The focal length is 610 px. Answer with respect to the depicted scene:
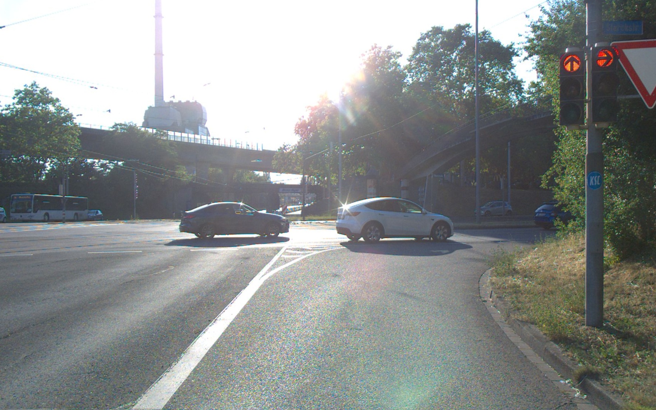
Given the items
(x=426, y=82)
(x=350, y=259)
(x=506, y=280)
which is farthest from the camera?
(x=426, y=82)

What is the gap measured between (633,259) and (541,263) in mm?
2249

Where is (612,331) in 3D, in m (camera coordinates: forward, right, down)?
(6.47, 3.07, 1.31)

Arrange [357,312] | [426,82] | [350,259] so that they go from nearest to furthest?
[357,312]
[350,259]
[426,82]

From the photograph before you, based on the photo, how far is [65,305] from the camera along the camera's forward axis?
30.1 feet

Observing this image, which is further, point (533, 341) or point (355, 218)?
point (355, 218)

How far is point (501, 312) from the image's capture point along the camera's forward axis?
28.3 feet

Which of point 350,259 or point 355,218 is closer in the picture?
point 350,259

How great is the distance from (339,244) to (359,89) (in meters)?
59.3

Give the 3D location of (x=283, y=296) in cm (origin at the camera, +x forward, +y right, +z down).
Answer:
(981, -71, 141)

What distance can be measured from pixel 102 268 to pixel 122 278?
6.25 feet

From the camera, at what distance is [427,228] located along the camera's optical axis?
75.8ft

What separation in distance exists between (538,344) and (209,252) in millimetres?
13142

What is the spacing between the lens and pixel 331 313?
27.5 ft

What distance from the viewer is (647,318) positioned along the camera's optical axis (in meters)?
6.97

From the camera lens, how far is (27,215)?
210 feet

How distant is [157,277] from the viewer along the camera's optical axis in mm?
12507

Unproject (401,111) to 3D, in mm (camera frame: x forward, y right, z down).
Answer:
(78101, 9535, -11551)

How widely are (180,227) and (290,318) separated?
1692 cm

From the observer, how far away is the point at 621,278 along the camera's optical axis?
30.6 feet

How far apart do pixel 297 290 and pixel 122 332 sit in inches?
145

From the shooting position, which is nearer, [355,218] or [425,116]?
[355,218]

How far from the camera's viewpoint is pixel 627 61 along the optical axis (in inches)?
265
